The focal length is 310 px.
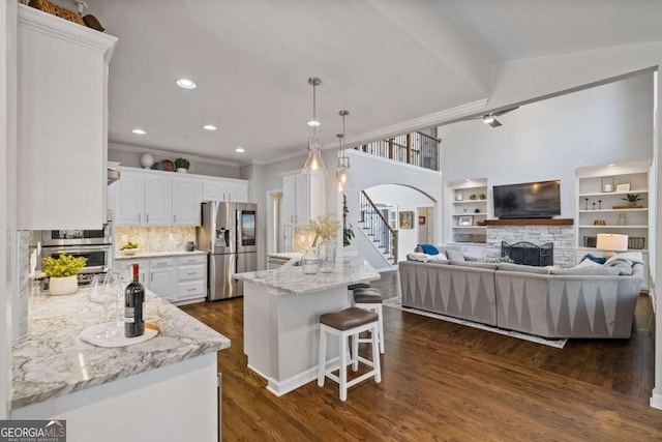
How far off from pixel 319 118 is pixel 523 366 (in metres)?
3.55

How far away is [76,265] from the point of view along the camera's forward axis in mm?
2463

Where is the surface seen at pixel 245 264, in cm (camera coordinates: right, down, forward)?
(-169, 86, 616)

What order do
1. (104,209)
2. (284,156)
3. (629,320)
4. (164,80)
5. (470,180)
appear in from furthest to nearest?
(470,180) → (284,156) → (629,320) → (164,80) → (104,209)

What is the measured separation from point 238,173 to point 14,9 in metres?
5.99

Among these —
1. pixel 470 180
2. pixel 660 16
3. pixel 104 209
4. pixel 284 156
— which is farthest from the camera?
pixel 470 180

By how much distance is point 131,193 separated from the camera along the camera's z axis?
5176 millimetres

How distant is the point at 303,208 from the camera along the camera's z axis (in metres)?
5.40

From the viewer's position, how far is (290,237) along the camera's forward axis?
609cm

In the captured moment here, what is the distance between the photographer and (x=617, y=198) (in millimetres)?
6906

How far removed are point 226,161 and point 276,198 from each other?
1319 mm

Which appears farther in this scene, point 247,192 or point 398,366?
point 247,192

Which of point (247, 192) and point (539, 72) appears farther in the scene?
point (247, 192)

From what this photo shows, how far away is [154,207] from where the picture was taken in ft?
17.7

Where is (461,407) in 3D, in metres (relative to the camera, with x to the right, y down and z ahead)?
(1.01, 1.44, 2.40)

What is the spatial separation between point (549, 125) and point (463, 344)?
6.64 metres

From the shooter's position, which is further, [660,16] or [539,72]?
[539,72]

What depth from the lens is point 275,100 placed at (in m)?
3.42

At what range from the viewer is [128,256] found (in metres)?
4.98

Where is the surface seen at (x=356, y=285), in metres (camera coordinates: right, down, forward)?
(0.29, 0.73, 3.52)

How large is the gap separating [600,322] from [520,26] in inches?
134

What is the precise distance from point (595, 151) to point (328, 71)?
23.4ft

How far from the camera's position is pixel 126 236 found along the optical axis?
5.40m
